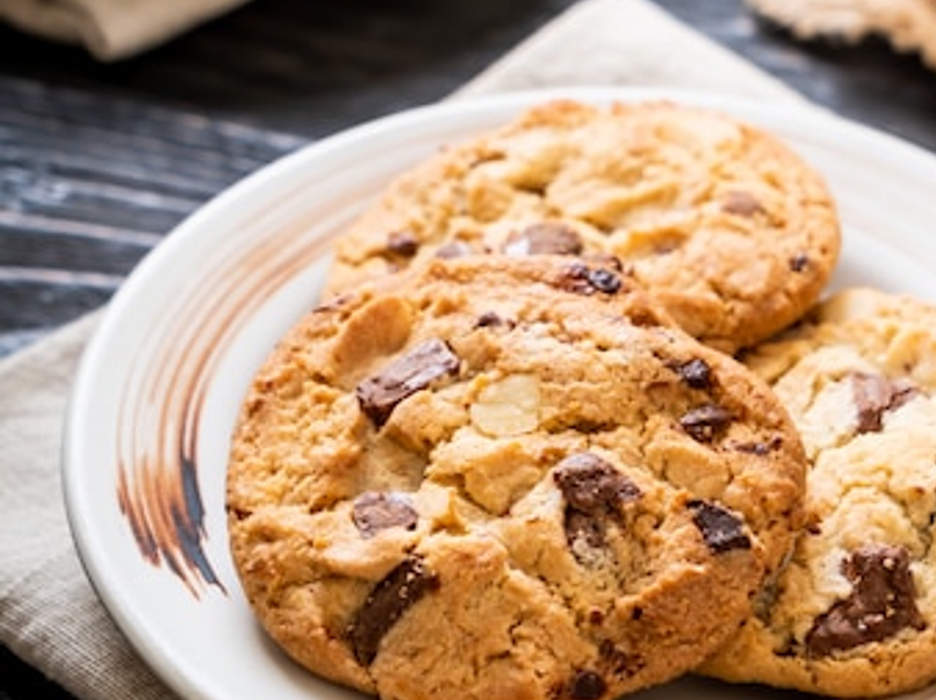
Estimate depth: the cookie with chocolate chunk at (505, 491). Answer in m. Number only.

0.484

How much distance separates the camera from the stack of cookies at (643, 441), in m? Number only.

0.489

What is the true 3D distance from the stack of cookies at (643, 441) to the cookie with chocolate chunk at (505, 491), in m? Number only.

0.022

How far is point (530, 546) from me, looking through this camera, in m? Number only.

0.478

